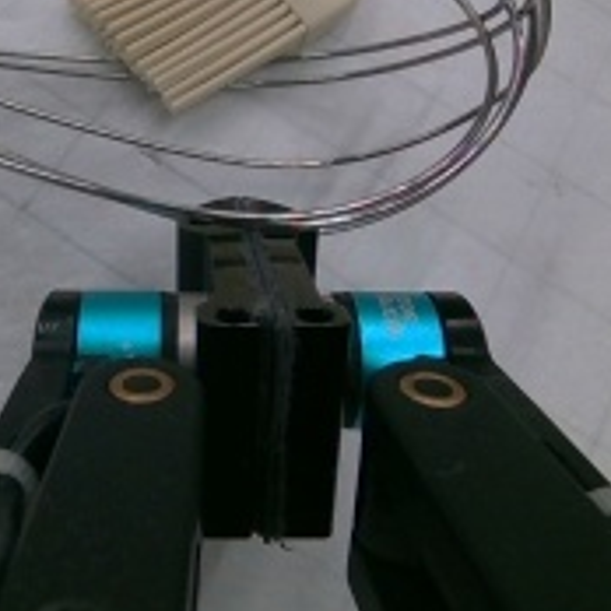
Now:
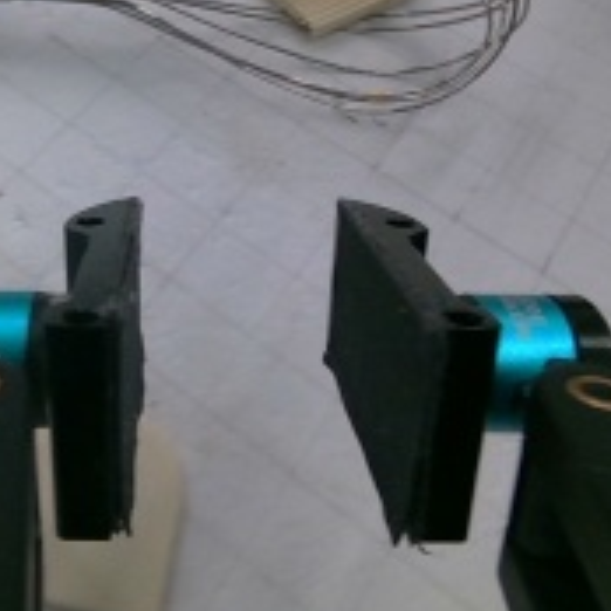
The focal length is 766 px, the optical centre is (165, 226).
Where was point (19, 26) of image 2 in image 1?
out of view
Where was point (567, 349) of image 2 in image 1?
on the gripper
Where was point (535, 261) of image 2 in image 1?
hidden
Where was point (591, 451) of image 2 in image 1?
on the gripper
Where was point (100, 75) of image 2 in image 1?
out of view
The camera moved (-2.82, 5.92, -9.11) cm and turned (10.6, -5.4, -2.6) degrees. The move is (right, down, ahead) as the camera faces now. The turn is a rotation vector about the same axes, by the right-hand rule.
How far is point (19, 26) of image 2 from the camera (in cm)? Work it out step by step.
In image 1: out of view, so can't triangulate
Depth by eye ≈ 21.6 cm
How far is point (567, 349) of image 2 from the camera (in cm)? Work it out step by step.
In image 1: it moves with the camera, so can't triangulate
Depth by eye ≈ 8.0 cm
